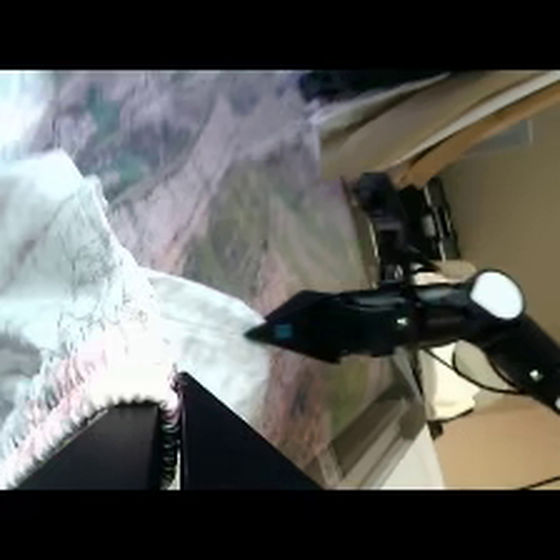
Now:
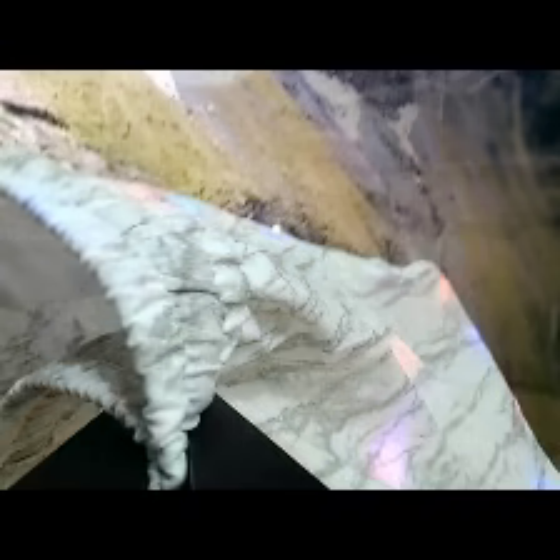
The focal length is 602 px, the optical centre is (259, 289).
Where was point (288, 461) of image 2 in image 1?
on the gripper
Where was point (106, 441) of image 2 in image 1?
on the gripper
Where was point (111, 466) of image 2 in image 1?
on the gripper
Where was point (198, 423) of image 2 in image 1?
on the gripper
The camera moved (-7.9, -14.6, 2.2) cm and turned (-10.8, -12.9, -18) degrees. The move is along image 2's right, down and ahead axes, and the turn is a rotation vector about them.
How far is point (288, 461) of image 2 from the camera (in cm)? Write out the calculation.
In image 1: it moves with the camera, so can't triangulate
Estimated depth ~ 10.8 cm
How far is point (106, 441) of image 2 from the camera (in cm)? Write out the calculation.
In image 1: it moves with the camera, so can't triangulate
Estimated depth ~ 11.7 cm
